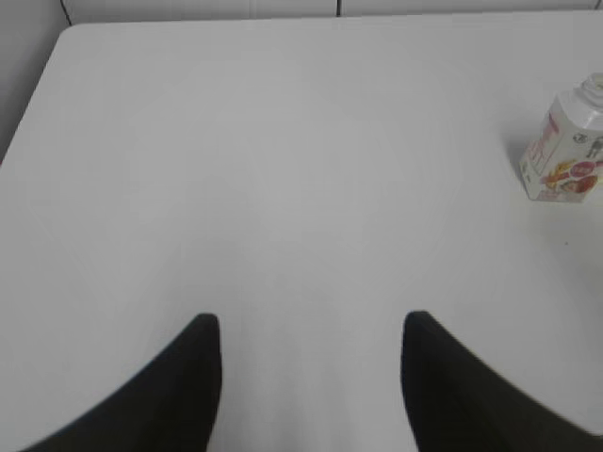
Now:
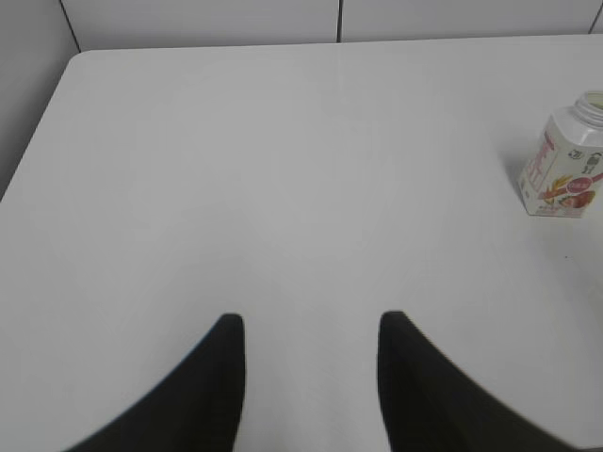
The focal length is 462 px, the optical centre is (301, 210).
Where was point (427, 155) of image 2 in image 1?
[427, 137]
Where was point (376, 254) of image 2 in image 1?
[373, 238]
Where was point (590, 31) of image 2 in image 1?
[594, 8]
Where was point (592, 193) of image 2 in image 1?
[594, 178]
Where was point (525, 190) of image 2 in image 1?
[526, 174]
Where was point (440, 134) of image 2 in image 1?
[441, 114]
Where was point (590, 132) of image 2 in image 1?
[596, 115]
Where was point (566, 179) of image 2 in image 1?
[569, 163]
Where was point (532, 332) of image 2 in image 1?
[530, 319]
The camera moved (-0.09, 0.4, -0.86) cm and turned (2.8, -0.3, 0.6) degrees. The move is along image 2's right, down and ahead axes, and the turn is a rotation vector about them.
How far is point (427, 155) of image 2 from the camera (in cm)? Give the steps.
Match in image 1: (427, 137)
Lens distortion: small
With the camera's turn undone = (427, 137) rotated by (-2.8, 0.3, -0.6) degrees = (428, 159)
Shift in y = 159 - 155 = 4 px, too small to triangulate
Depth by eye ≈ 50.8 cm
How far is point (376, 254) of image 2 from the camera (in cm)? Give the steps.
Match in image 1: (373, 238)
Lens distortion: small
With the camera's turn undone = (373, 238) rotated by (-2.8, 0.3, -0.6) degrees = (376, 260)
Shift in y = 260 - 254 = 6 px, too small to triangulate
Depth by eye ≈ 42.4 cm
